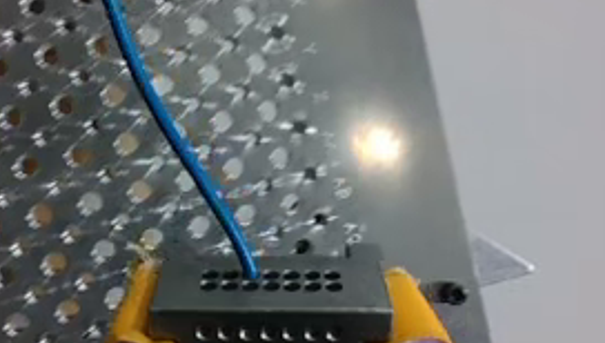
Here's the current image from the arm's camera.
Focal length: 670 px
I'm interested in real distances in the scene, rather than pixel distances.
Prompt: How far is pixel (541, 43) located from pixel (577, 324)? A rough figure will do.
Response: 13 centimeters.

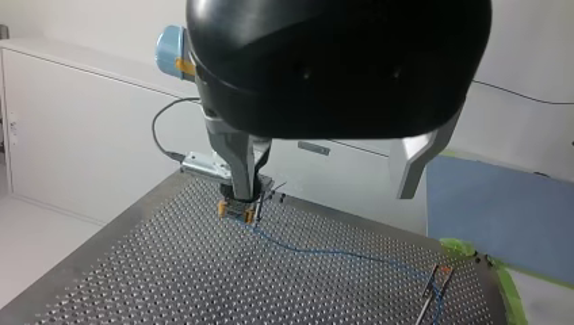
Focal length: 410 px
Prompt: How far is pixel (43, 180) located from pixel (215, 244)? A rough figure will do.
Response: 141 centimeters.

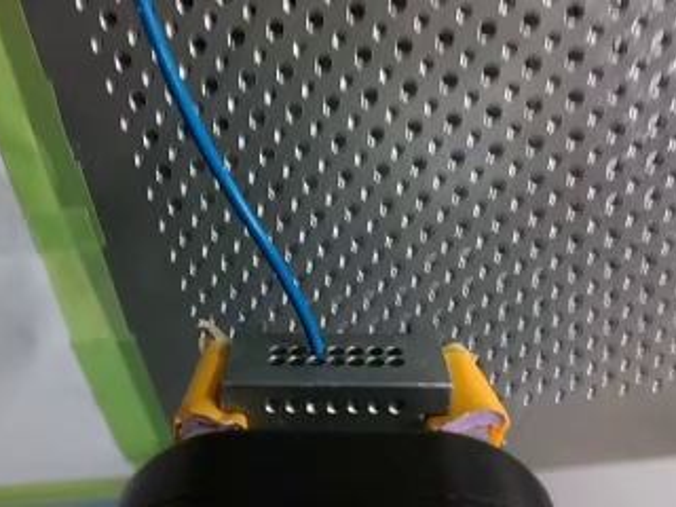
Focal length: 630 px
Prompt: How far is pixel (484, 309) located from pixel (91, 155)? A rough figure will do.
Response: 24 centimeters.

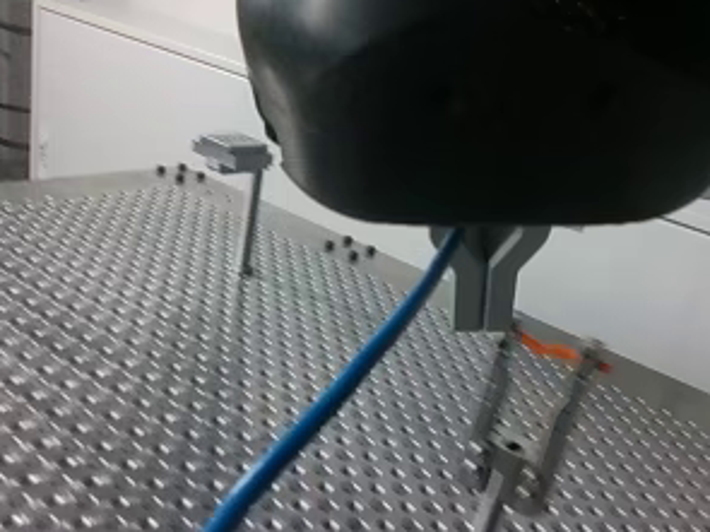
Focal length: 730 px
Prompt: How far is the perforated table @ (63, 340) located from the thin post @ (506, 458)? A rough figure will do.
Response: 34 centimeters.

